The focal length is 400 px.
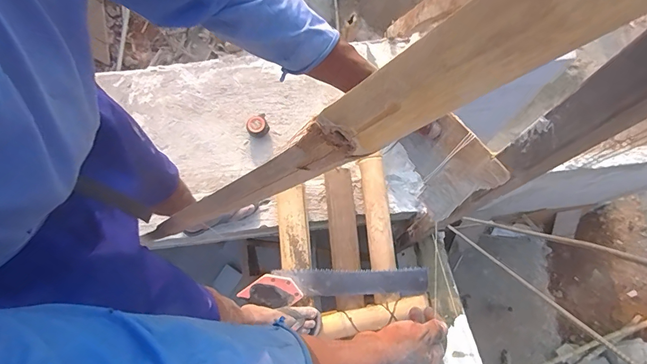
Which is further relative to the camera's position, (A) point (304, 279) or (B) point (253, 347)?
(A) point (304, 279)

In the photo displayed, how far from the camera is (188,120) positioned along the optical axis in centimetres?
137.5

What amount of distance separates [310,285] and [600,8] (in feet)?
3.317

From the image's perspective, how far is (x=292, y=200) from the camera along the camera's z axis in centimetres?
114.6

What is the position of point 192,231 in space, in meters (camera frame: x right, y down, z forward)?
(-0.390, 0.149, 1.201)

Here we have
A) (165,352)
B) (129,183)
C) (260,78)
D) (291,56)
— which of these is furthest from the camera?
(260,78)

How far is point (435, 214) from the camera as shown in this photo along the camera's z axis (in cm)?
50.9

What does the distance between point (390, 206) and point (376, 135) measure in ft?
3.287

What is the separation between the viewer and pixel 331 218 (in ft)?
3.687

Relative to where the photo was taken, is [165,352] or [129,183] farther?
[129,183]

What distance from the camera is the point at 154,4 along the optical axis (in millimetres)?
396

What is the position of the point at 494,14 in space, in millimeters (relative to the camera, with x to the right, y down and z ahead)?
(59, -57, 133)

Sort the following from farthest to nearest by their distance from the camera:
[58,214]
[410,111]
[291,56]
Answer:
[58,214] > [291,56] > [410,111]

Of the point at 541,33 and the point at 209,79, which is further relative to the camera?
the point at 209,79

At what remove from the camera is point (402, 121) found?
0.646ft

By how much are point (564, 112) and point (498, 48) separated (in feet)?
0.724

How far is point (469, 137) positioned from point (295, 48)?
0.227 m

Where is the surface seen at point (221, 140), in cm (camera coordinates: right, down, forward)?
(-34.2, -14.0, 134.5)

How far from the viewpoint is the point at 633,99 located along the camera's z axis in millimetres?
248

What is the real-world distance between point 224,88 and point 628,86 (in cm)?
128.3

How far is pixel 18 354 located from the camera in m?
0.232

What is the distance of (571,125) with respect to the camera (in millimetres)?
312

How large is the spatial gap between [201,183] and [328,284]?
55.3cm
